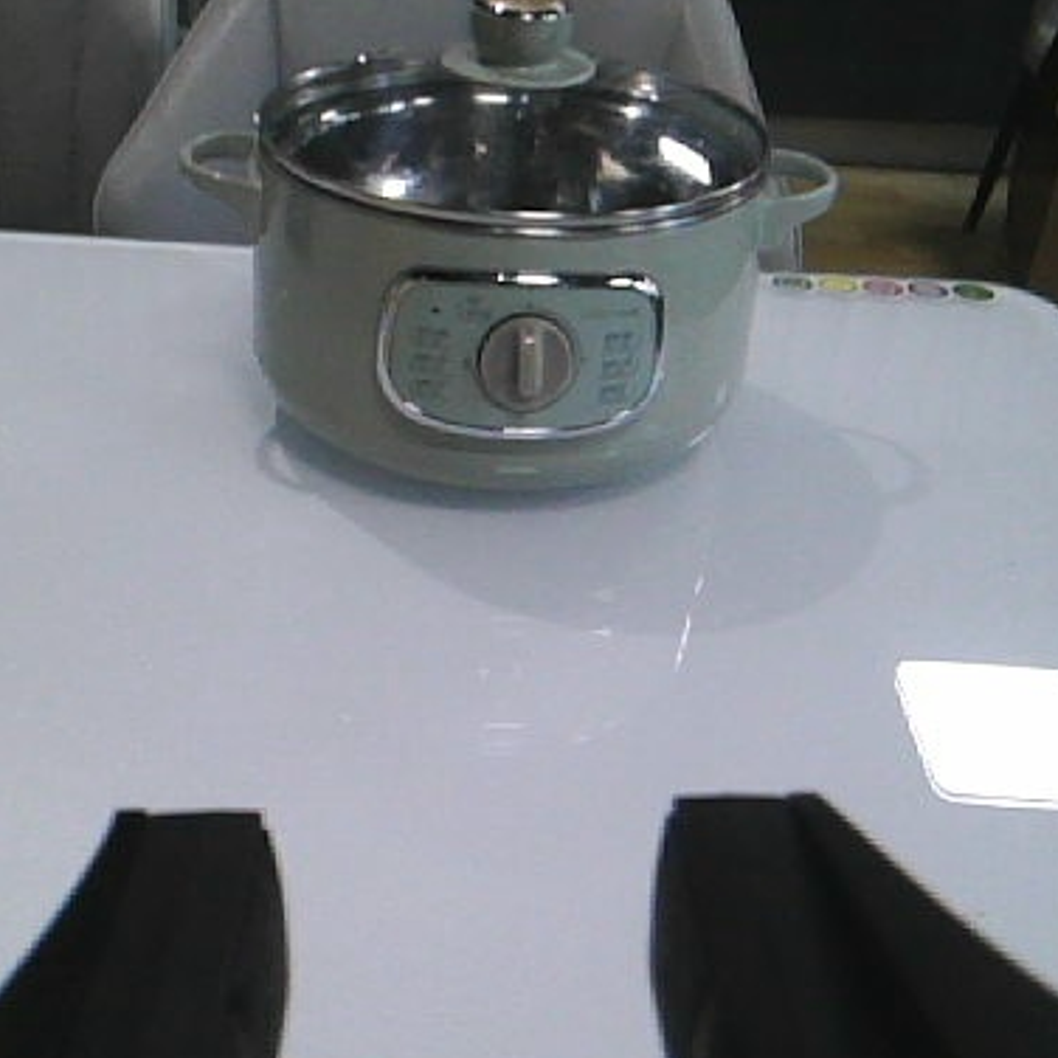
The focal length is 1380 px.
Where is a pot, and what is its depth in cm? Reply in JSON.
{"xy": [510, 234], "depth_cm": 55.0}
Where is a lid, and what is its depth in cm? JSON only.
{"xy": [510, 136], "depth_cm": 63.0}
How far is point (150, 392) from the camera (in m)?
0.713
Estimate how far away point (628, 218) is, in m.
0.558
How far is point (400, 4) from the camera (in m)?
0.980
